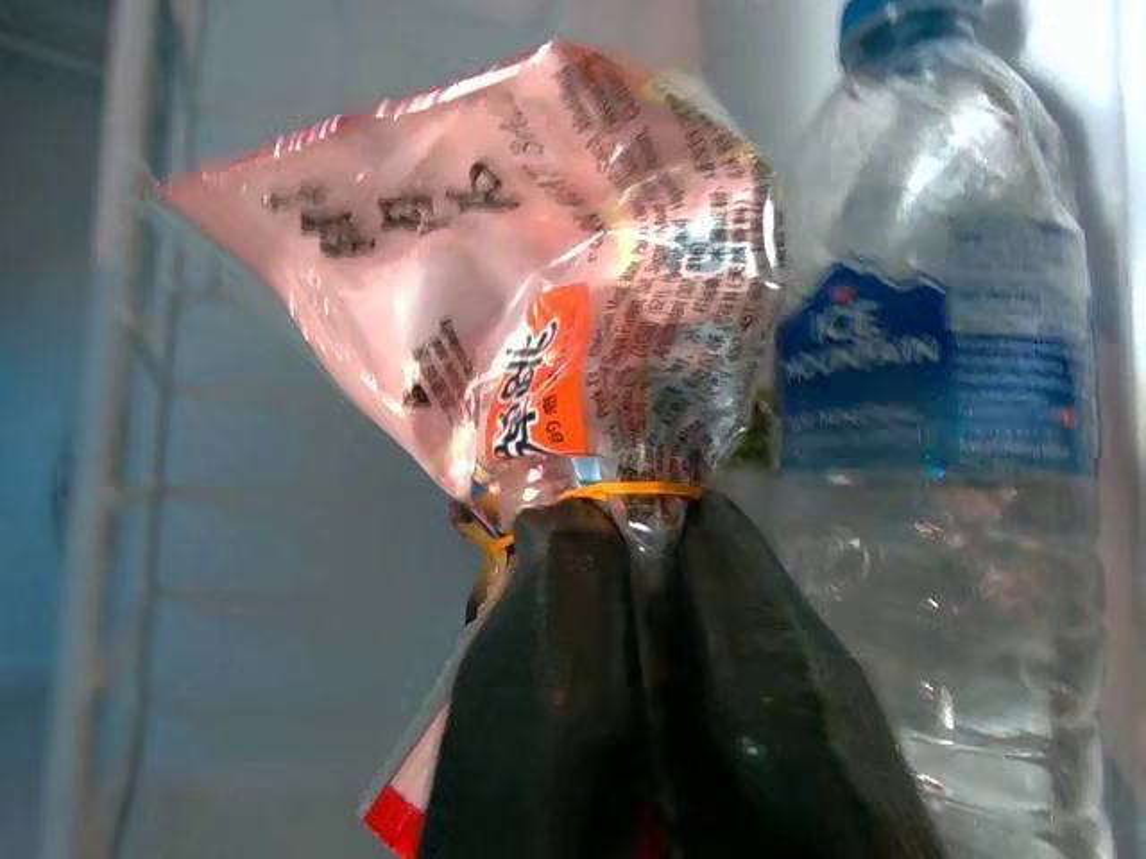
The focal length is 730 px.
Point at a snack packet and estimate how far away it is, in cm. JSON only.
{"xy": [527, 260], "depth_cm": 10.8}
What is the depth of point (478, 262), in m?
0.11
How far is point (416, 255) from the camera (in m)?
0.11
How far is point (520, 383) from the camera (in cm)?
9.9
